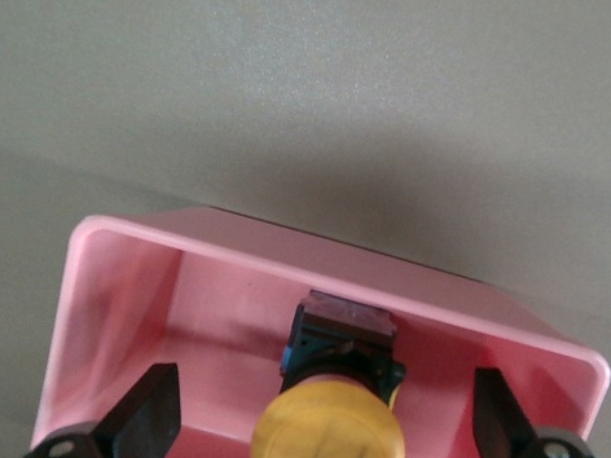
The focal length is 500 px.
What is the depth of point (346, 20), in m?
0.185
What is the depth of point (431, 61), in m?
0.188
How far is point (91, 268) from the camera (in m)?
0.130
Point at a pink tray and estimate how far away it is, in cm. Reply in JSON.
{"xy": [198, 289], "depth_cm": 19.6}
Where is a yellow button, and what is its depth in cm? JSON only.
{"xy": [328, 441], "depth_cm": 12.0}
